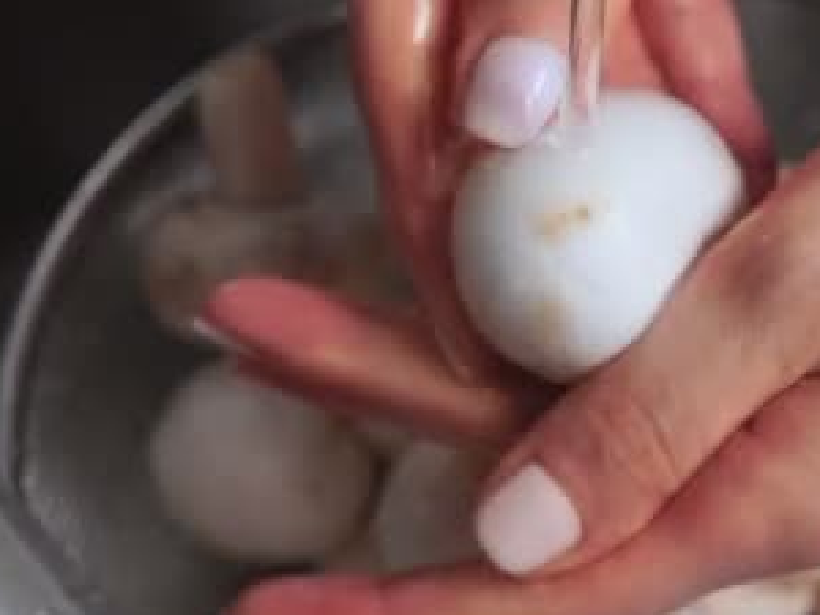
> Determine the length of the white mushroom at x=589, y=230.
4.5cm
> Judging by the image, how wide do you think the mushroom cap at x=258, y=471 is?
4.1cm
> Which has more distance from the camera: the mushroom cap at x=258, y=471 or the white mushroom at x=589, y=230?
the mushroom cap
